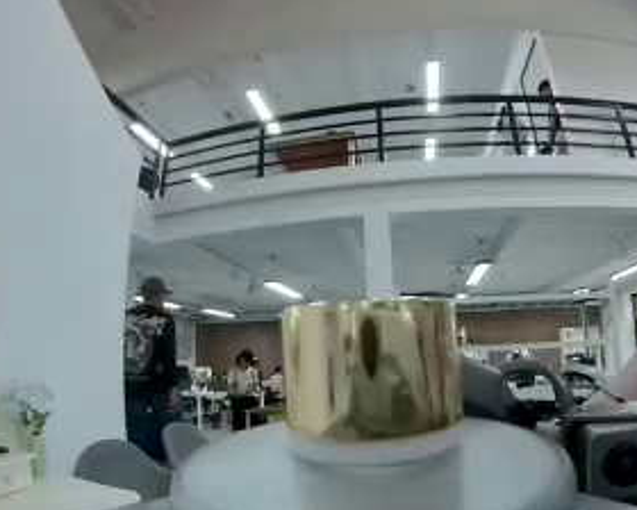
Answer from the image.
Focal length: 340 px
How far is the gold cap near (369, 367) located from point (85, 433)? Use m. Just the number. 1.44
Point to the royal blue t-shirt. not in the image
